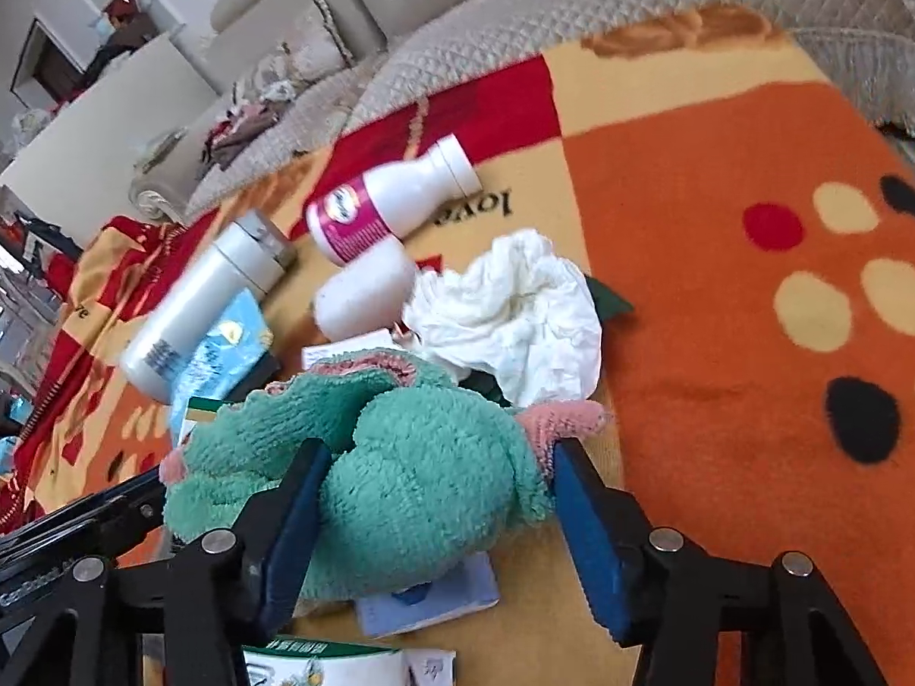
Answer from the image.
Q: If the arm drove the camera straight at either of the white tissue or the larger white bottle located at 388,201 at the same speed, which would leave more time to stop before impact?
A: The larger white bottle
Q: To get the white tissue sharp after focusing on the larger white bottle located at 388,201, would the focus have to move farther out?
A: No
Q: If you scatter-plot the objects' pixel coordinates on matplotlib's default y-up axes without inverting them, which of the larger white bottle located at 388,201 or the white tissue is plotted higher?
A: The white tissue
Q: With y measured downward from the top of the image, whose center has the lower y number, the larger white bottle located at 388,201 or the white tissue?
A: The larger white bottle
